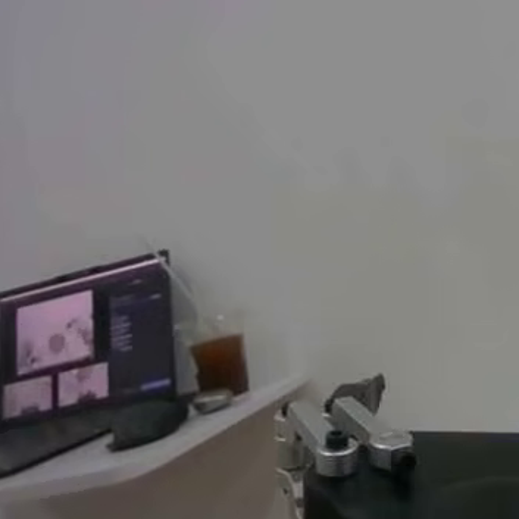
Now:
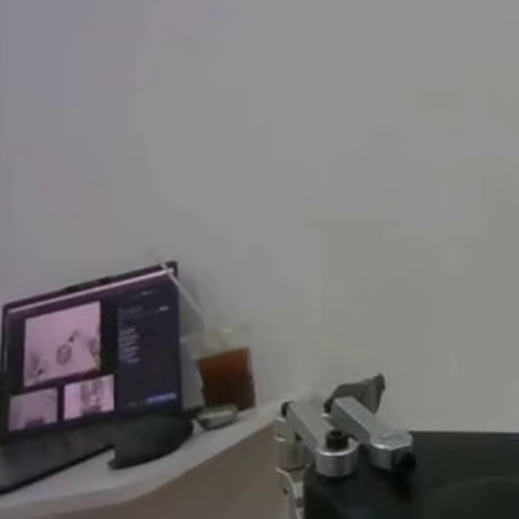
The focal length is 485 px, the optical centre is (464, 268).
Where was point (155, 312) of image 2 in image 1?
[147, 300]
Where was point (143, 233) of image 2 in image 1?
[133, 221]
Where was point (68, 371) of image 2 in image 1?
[61, 359]
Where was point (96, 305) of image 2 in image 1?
[88, 293]
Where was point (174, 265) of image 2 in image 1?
[166, 253]
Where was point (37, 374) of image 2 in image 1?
[30, 362]
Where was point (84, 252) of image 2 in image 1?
[74, 241]
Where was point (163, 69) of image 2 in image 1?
[150, 57]
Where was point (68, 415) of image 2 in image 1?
[63, 402]
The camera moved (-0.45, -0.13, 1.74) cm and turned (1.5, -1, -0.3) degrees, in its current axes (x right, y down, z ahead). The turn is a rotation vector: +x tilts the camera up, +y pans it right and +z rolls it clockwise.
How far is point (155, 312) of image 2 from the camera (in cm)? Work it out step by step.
In image 1: (147, 300)
Lens distortion: small
With the camera's turn undone = (147, 300) rotated by (-1.5, 1, 0.3) degrees = (158, 311)
Shift in x = 158 - 155 = 3 px, too small to triangulate
Depth by eye: about 83.3 cm
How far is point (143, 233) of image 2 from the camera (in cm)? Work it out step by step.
In image 1: (133, 221)
Lens distortion: small
With the camera's turn undone = (133, 221) rotated by (-1.5, 1, 0.3) degrees = (146, 233)
Shift in x = 146 - 143 = 3 px, too small to triangulate
Depth by eye: about 87.9 cm
